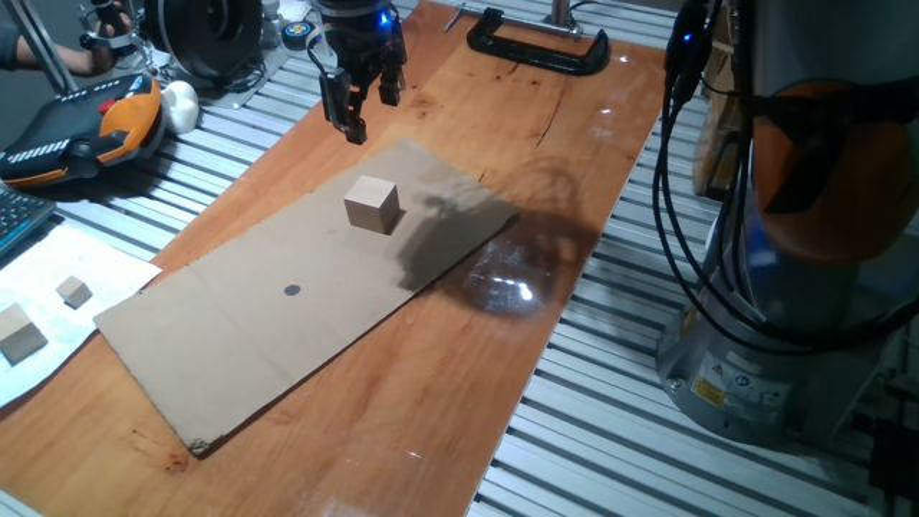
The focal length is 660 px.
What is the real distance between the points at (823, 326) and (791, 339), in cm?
3.2
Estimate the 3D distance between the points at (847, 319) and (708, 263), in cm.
14.2
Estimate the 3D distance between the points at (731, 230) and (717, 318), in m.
0.095
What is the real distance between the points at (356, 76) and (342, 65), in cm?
2.0
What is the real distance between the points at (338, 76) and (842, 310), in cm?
57.9
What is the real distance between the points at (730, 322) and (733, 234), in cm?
9.3
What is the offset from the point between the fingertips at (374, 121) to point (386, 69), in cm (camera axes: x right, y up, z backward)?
2.1, 5.6, 3.8
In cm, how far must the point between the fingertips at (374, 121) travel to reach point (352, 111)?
7.3
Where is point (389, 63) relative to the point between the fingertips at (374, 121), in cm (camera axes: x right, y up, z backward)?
2.5, 6.1, 4.3
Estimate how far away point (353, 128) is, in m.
0.796
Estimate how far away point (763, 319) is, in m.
0.661
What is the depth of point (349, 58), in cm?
73.8
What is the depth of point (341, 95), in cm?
74.1
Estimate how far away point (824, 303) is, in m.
0.648
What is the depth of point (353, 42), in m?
0.723
